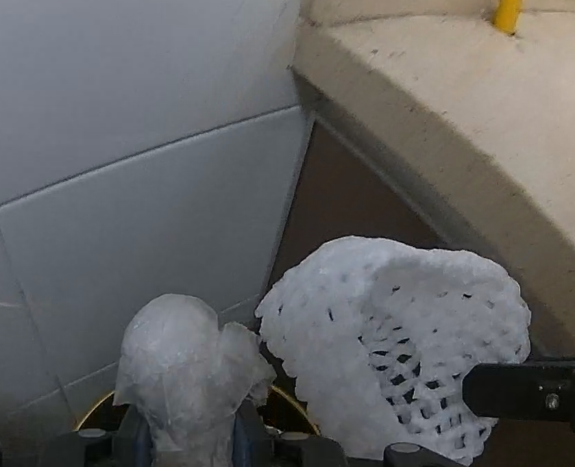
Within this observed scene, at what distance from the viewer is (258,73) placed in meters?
0.318

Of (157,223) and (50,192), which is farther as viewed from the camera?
(157,223)

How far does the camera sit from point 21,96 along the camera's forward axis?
8.97 inches

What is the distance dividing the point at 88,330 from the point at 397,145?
0.928ft

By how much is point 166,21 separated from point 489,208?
19.2 cm

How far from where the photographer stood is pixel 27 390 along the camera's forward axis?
39.6cm

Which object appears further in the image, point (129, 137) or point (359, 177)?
point (359, 177)

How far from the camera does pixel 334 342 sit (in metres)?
0.144

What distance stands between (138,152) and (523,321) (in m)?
0.241

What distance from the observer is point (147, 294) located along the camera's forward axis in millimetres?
410

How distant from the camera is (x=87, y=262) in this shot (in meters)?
0.340

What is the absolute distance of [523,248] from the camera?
0.765 feet

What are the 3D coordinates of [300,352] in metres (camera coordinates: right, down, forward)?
(0.004, 0.035, 0.149)

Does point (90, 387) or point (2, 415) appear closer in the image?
point (2, 415)

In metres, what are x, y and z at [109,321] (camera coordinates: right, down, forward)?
(-0.148, 0.073, 0.401)

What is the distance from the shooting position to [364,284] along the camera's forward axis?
0.142 m

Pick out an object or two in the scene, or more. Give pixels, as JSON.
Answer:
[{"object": "white foam fruit net", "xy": [394, 337]}]

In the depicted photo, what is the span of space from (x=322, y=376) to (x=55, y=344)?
310mm
